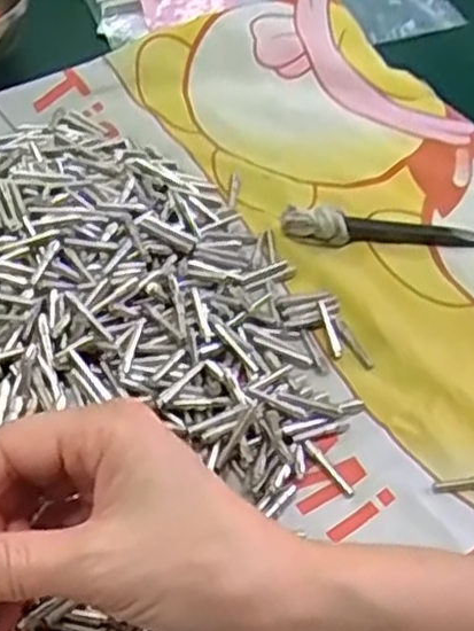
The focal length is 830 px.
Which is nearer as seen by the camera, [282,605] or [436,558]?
[282,605]

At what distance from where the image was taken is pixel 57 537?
23.1 centimetres

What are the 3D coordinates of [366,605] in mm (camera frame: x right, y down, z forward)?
(36, 82, 234)

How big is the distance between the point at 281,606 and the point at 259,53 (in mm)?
387

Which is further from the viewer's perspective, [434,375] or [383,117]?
[383,117]

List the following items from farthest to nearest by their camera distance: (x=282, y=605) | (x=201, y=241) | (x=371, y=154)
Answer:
1. (x=371, y=154)
2. (x=201, y=241)
3. (x=282, y=605)

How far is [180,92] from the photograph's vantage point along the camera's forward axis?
0.51 m

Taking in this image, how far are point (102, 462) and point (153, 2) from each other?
0.41 meters

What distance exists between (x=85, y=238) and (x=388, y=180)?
0.573 ft

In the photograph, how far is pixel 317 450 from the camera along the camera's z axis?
1.150 ft

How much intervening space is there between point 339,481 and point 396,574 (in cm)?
10.1

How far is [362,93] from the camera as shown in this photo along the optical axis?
0.52m

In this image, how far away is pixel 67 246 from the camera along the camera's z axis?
388 millimetres

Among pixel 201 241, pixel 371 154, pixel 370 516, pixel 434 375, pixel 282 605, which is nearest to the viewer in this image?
pixel 282 605

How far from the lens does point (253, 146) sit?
1.593 feet

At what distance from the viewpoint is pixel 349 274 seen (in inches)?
16.46

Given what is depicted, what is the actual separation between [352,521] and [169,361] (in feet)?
0.33

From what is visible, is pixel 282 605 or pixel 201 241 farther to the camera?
pixel 201 241

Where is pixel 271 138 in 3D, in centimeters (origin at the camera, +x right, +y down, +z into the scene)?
(1.9, -10.1, 49.0)

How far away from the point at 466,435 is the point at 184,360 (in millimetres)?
125

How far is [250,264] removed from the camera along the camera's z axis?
423 mm

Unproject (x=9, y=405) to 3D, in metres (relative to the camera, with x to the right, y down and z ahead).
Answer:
(-0.091, 0.036, 0.325)

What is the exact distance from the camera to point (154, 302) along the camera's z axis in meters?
0.38
